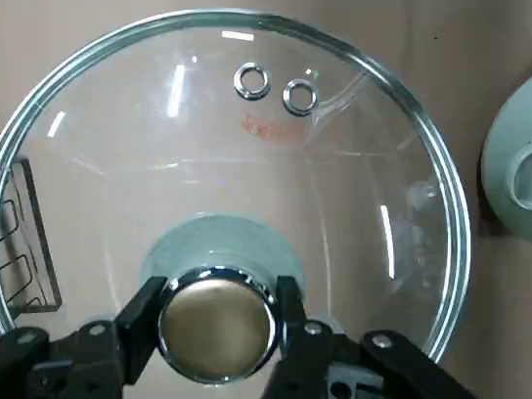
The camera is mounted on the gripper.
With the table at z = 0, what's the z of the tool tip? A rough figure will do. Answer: I'd estimate 35 centimeters.
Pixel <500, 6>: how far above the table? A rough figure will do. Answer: Its height is 0 centimeters.
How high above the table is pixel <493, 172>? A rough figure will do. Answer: Its height is 6 centimeters.
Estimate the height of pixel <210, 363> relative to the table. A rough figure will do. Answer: Its height is 38 centimeters.
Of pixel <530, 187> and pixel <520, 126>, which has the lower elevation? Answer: It's pixel <520, 126>.
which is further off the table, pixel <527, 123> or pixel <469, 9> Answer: It's pixel <527, 123>.
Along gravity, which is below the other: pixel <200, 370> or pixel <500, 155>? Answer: Pixel <500, 155> is lower.
